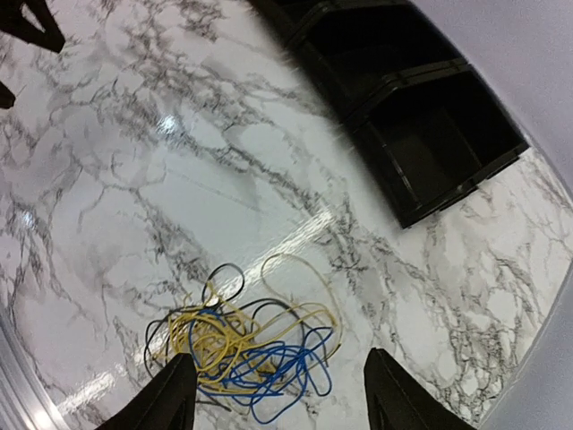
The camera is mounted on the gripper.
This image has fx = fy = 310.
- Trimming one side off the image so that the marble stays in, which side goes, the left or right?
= right
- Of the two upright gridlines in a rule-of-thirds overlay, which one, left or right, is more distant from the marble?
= right
